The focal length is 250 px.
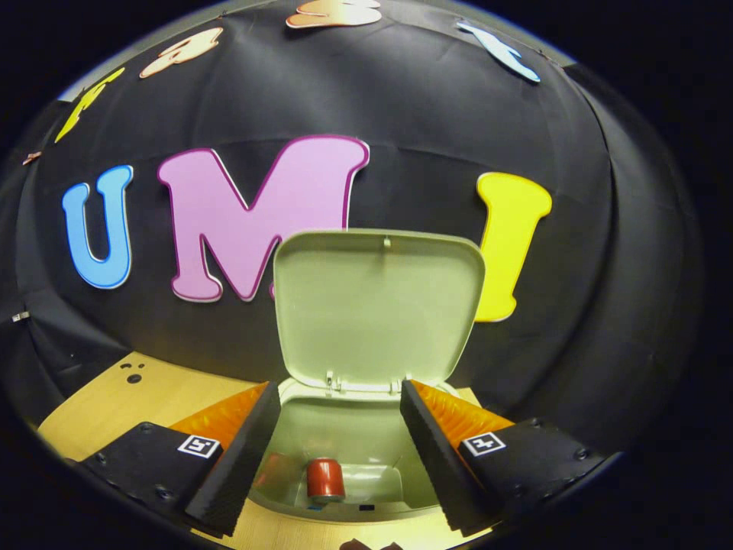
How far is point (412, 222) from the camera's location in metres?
0.35

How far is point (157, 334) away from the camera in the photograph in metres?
0.43

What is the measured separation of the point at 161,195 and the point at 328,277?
14.05 inches

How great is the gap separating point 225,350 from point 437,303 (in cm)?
46.8

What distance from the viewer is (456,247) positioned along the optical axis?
20.0 centimetres

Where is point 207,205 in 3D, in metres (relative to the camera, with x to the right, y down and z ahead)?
(-0.241, -0.125, 0.306)

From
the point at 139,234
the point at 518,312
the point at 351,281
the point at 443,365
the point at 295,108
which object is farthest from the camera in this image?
the point at 518,312

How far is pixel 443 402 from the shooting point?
10.8cm

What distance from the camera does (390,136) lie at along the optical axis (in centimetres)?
29.6

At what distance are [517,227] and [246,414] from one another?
0.44 m

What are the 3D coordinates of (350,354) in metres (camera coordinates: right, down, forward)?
(-0.014, 0.090, 0.235)

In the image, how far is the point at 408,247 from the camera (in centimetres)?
20.1

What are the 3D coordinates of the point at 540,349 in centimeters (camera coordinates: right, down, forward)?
(43.9, 19.8, 46.7)

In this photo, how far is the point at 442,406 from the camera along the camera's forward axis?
0.343 ft

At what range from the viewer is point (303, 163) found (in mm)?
301

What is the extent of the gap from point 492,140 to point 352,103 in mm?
223

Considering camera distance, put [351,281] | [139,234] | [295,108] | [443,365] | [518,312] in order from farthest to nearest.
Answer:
[518,312], [139,234], [295,108], [443,365], [351,281]

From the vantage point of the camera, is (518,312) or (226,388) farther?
(226,388)

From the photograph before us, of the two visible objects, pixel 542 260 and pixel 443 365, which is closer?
pixel 443 365

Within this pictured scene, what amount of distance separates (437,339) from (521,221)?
0.920ft

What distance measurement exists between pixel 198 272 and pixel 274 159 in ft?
0.82

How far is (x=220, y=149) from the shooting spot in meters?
0.28

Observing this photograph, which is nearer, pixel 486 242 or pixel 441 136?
pixel 441 136
